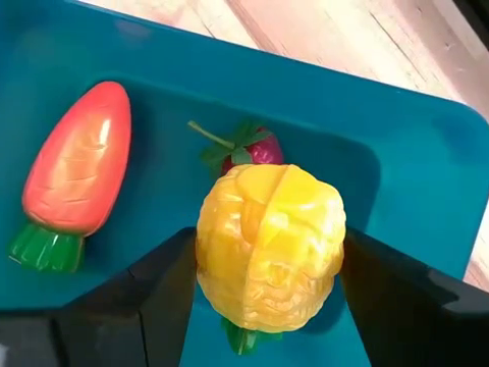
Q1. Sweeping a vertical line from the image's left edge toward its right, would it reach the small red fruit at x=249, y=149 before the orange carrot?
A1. no

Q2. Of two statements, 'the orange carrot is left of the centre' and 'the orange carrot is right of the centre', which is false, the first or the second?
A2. the second

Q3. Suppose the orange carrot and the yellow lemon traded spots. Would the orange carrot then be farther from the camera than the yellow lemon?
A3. no

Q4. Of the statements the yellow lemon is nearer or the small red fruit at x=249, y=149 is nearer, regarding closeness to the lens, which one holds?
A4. the yellow lemon is nearer

